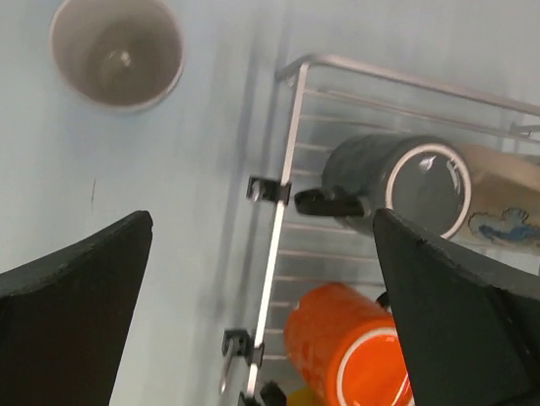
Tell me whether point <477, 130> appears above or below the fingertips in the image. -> above
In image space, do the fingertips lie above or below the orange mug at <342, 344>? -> above
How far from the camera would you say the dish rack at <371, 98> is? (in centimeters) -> approximately 39.6 cm
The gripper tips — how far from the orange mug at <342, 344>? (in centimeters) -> approximately 16.2 cm
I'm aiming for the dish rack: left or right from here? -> right
